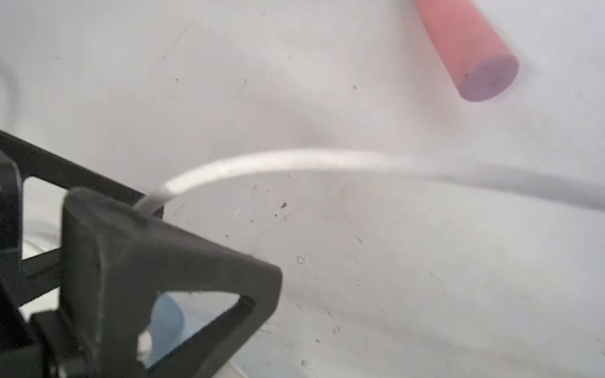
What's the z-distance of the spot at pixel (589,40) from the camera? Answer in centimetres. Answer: 30.3
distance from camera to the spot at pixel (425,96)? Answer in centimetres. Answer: 28.1
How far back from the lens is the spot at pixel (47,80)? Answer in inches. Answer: 10.8
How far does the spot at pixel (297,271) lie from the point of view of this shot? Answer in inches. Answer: 9.0
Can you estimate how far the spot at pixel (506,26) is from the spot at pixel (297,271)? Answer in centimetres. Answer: 18.7
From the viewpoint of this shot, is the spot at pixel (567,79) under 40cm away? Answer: Yes.
